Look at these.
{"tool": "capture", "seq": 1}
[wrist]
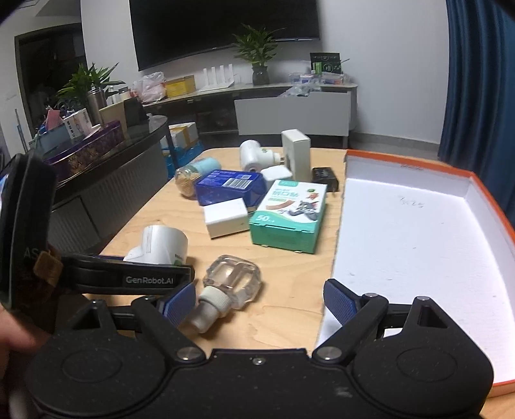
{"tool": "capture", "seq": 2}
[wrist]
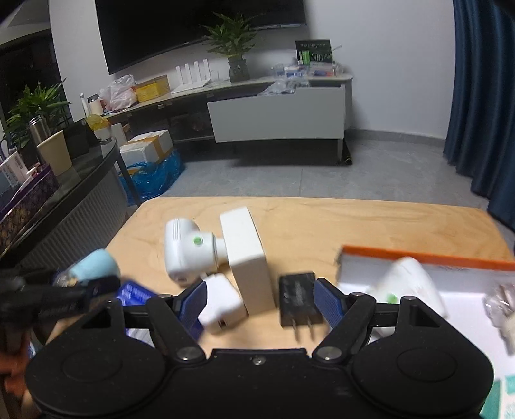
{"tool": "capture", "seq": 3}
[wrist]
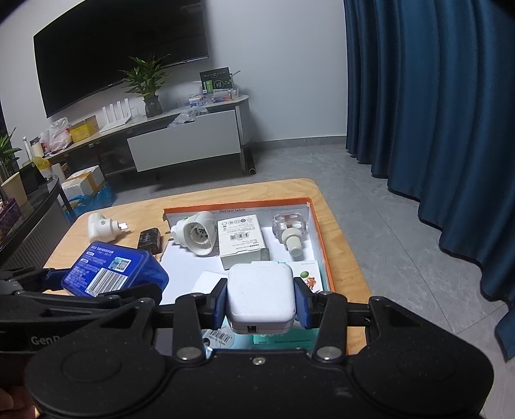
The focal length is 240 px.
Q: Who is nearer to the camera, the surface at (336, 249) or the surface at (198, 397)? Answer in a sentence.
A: The surface at (198, 397) is closest.
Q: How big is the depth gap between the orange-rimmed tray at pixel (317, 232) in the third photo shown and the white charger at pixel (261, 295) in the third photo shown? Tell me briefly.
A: Roughly 15.7 centimeters.
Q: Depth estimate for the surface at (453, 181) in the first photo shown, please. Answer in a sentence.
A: I'd say 27.9 centimeters.
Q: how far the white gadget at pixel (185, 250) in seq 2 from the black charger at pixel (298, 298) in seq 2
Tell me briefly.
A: approx 10.8 centimeters
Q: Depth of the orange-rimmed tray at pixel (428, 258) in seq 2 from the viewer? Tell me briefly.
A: Roughly 15.8 centimeters.
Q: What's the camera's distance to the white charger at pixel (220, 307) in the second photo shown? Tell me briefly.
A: About 17.9 centimeters.
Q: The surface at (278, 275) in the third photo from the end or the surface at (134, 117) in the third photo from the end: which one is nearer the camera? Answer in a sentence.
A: That's the surface at (278, 275) in the third photo from the end.
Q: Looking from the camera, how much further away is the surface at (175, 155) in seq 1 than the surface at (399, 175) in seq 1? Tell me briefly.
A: Around 47.3 centimeters deeper.
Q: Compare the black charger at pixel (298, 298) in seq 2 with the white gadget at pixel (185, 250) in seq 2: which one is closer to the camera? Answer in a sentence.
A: Pretty sure it's the black charger.
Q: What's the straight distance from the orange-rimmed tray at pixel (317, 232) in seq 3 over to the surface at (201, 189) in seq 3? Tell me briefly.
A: Roughly 108.5 centimeters in a straight line.
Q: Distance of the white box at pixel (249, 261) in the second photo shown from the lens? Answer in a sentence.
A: That's 15.4 centimeters.
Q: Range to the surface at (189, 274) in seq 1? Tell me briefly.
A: About 15.9 centimeters from the camera.
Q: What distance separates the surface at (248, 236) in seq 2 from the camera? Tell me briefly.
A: Close to 16.8 centimeters.
